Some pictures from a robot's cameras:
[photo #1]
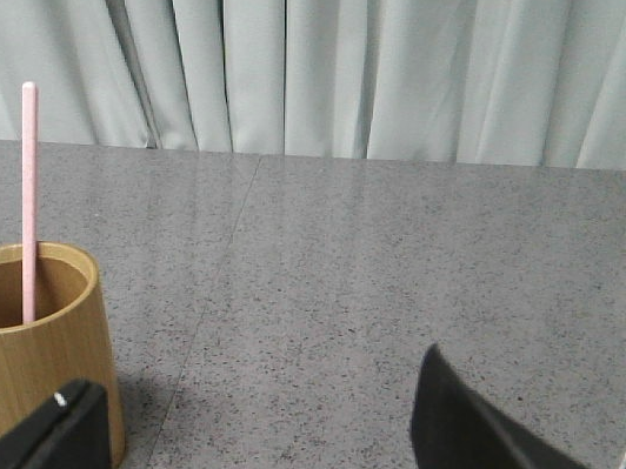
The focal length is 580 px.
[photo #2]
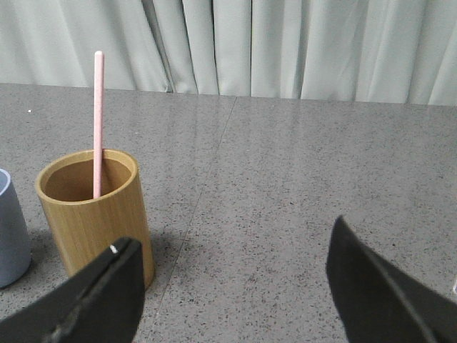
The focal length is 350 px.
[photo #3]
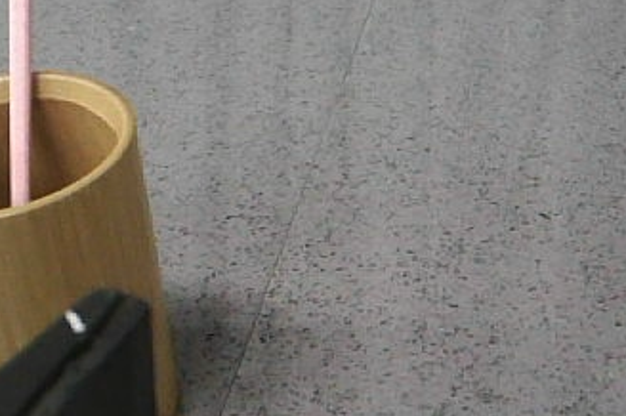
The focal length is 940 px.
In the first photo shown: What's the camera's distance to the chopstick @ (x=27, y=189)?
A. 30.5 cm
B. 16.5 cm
A
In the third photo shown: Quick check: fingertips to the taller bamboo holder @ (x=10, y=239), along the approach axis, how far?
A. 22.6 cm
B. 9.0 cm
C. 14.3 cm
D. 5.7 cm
C
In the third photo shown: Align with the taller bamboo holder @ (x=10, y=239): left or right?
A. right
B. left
B
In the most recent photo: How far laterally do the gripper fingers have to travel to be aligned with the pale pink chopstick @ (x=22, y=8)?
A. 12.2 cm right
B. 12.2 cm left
B
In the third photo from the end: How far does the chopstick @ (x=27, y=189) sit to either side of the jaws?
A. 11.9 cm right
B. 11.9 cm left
B
